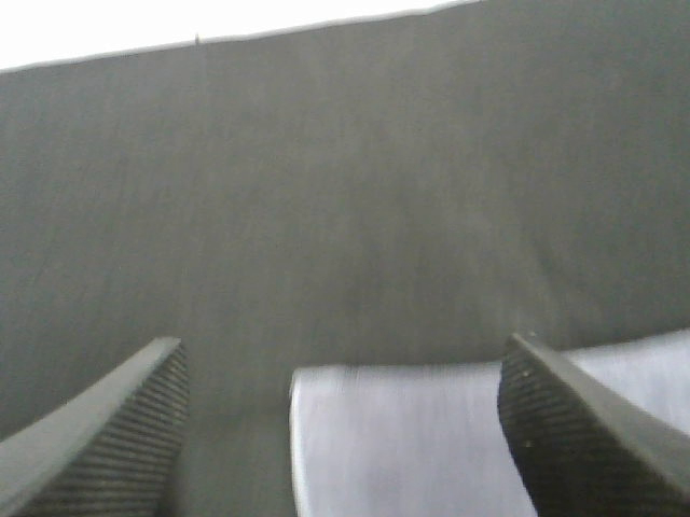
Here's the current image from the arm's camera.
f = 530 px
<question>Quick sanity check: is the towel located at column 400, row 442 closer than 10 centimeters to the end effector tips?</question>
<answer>No.</answer>
